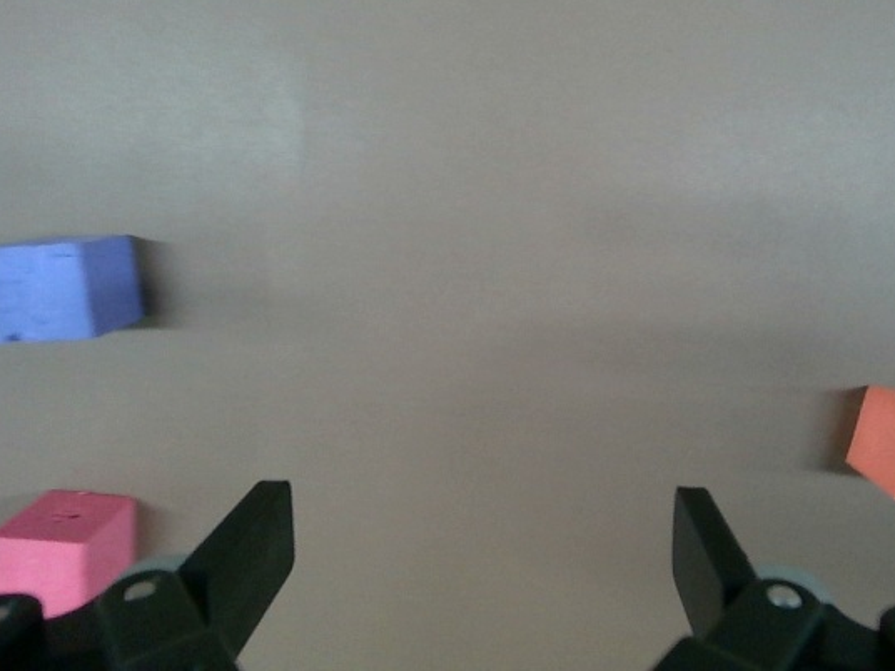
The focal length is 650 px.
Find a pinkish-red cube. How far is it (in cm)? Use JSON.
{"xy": [69, 544], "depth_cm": 41.2}
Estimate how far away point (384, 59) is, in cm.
42.9
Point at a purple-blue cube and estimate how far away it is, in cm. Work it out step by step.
Pixel: (64, 287)
Opposite edges: (60, 237), (65, 339)
Apparent span = sqrt((65 - 60)^2 + (339 - 237)^2) = 102 px
Physical span ≈ 6.2 cm
Distance from the camera = focal length * physical span / apparent span = 650 * 6.2 / 102 = 39.5 cm
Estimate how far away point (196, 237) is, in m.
0.441
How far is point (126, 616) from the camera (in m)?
0.098
